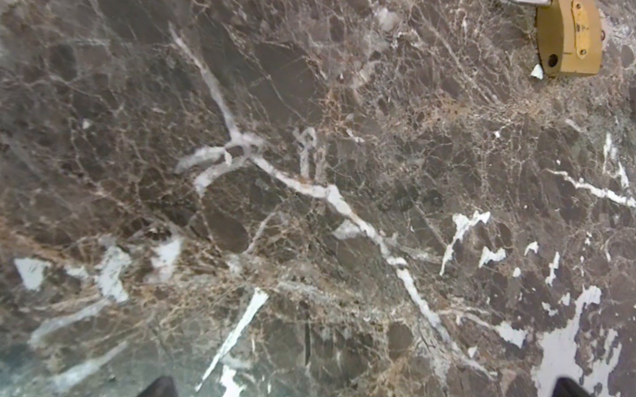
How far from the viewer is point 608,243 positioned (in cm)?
26.0

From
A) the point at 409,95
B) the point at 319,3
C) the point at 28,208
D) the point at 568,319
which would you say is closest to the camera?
the point at 28,208

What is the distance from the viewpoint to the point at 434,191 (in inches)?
7.85

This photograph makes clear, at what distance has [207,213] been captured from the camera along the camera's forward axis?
0.518 feet

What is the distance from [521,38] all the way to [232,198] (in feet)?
0.62

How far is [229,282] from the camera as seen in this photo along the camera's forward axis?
0.16 m

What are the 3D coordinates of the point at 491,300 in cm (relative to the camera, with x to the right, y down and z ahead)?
(10.0, 5.5, 21.8)

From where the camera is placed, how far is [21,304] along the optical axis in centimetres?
13.8

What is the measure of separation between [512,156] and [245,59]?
6.29 inches

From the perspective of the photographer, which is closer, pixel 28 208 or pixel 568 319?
pixel 28 208

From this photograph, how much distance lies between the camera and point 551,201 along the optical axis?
235 mm

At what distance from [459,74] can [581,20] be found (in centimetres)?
9.0

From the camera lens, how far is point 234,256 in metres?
0.16

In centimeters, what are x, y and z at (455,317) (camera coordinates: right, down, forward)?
(7.5, 6.0, 20.8)

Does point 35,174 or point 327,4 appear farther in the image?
point 327,4

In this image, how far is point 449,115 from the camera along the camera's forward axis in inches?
7.90

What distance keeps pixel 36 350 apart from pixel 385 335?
5.31 inches

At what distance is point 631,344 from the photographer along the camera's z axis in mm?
274

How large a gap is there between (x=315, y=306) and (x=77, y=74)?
0.399ft

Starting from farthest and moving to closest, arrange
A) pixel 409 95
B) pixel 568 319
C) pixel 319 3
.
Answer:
pixel 568 319 > pixel 409 95 > pixel 319 3

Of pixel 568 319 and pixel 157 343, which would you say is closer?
pixel 157 343

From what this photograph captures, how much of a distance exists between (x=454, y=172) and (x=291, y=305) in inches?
4.17

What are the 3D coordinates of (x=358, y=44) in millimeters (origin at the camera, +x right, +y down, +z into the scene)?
(20, -68, 179)
